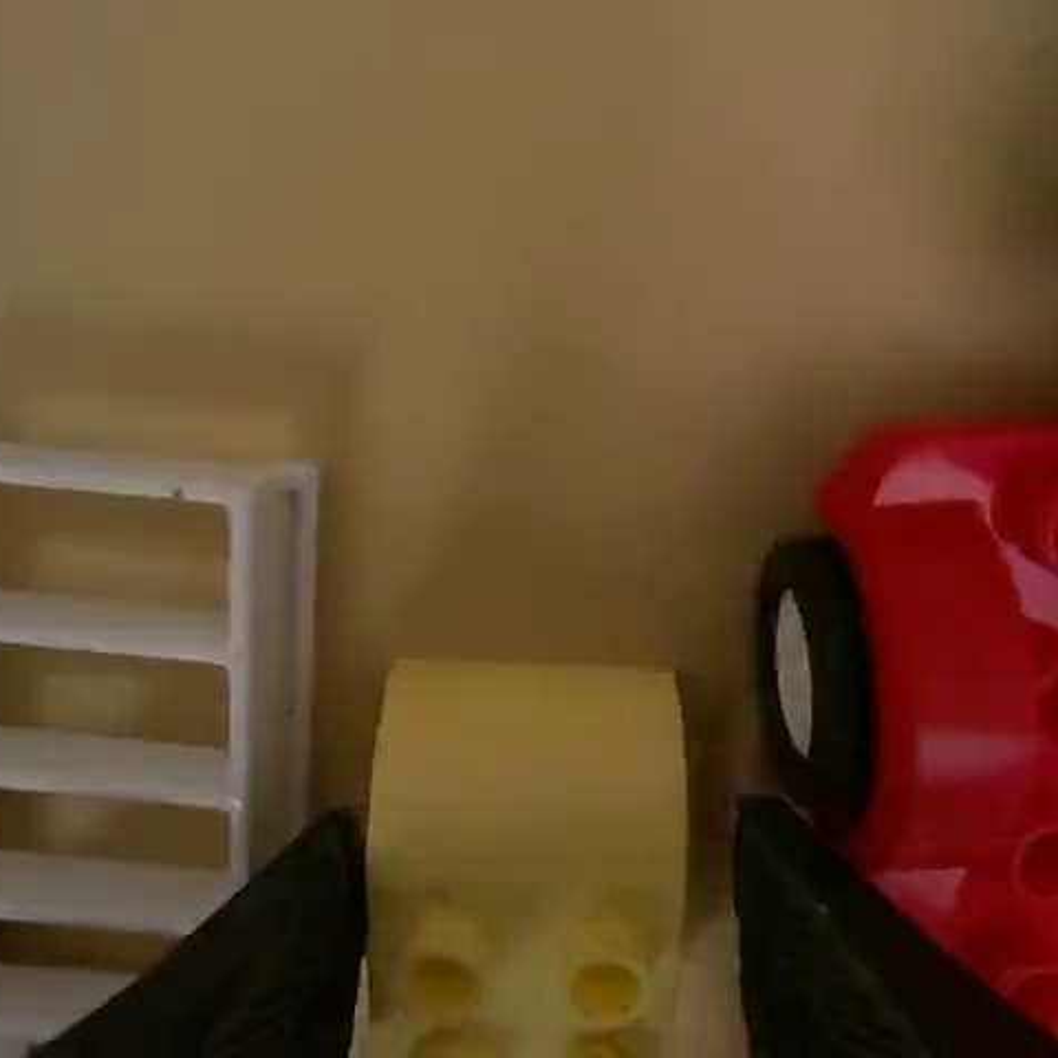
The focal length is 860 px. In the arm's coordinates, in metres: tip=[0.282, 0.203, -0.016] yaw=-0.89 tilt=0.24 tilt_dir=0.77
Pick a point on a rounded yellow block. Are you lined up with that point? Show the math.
Rounded yellow block: at (525, 761)
Going straight down, the gripper lands at: (554, 849)
Error right in the picture: about -0.002 m
Error up in the picture: about 0.015 m
Picture right, in the arm's axes = (cos(yaw), sin(yaw)) = (cos(-0.89), sin(-0.89)) = (0.629, -0.777)
Picture up, in the arm's axes = (-sin(yaw), cos(yaw)) = (0.777, 0.629)
Move = error right * picture right + error up * picture up = -0.002 * (0.629, -0.777) + 0.015 * (0.777, 0.629) = (0.010, 0.011) m
New position = tip + move = (0.282, 0.203) + (0.010, 0.011) = (0.292, 0.214) m
Length of the move = sqrt(0.010^2 + 0.011^2) = 0.015 m
Lined up (within 0.02 m)? 0.015 < 0.02, so yes
